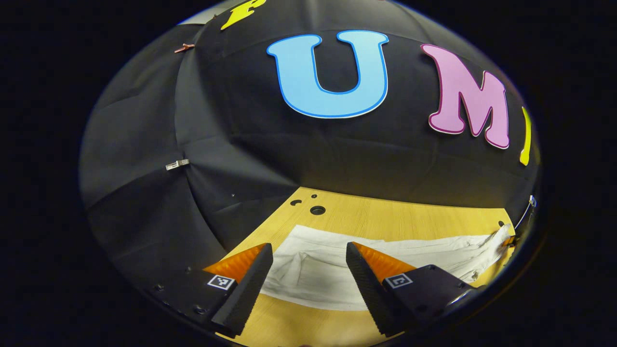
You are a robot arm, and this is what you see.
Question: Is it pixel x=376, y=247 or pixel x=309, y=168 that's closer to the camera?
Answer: Pixel x=376, y=247.

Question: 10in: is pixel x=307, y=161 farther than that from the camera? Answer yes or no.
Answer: Yes.

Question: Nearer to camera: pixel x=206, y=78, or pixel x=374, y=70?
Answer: Pixel x=374, y=70.

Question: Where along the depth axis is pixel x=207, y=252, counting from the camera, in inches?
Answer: Approx. 22.4in.

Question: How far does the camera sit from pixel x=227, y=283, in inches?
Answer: Approx. 2.4in.

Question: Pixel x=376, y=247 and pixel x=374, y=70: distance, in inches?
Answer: Approx. 19.8in.

